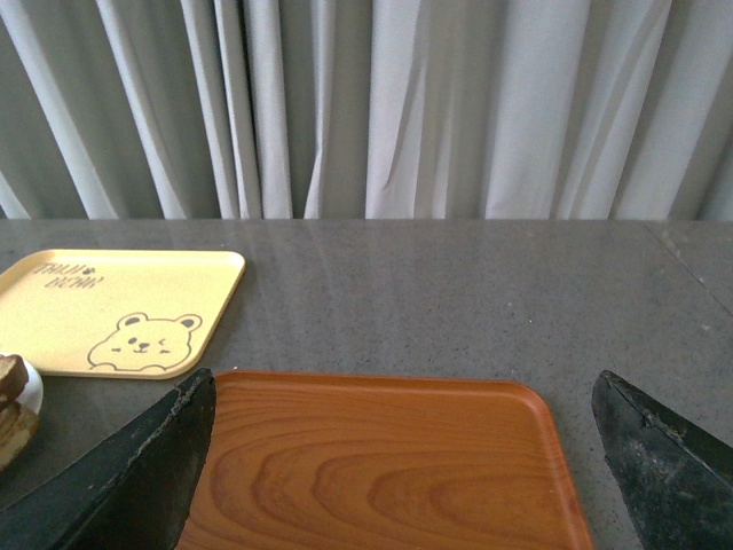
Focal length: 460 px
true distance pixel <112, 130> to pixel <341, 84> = 35.8 cm
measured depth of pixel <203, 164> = 69.9 cm
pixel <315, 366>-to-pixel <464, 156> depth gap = 21.5 cm
